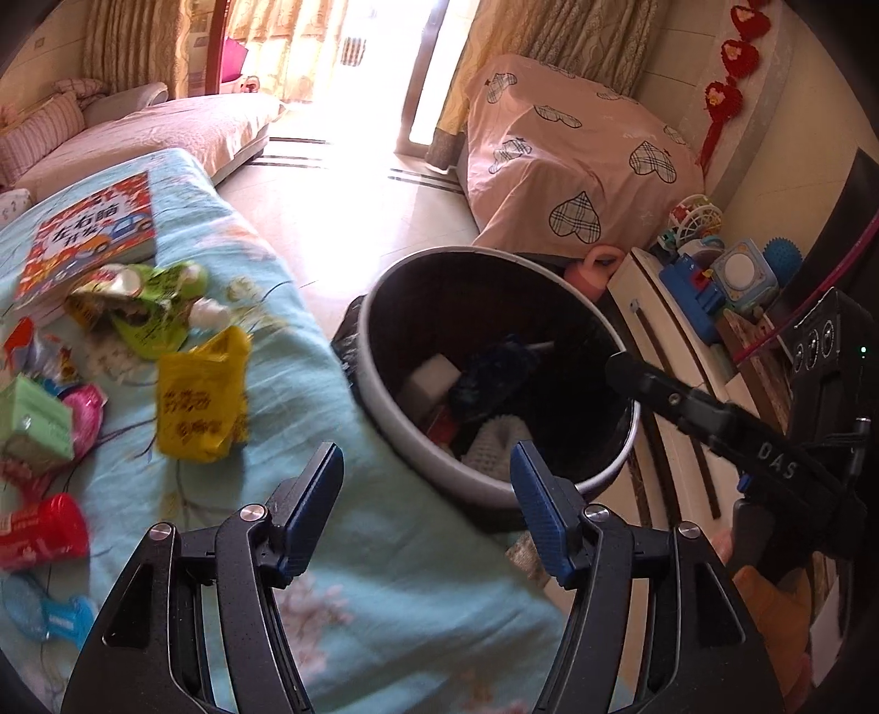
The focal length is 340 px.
[request] If the arm picks up the yellow packet at (201, 404) and sets it down on the blue tissue wrapper, is its sideways motion in the image leftward?
[reply] no
[request] If the arm drove the camera straight at either of the white sponge block at (434, 377) or the yellow packet at (201, 404) at the same speed, which would leave more time to stop before impact?
[reply] the white sponge block
[request] If the arm swaps the places of the blue tissue wrapper and the yellow packet at (201, 404), which way does the blue tissue wrapper travel in the image, left or right?
[reply] left
[request] Relative to the yellow packet at (201, 404), does the white sponge block at (434, 377) belong to the foreground or the background of the shot?
[reply] the background
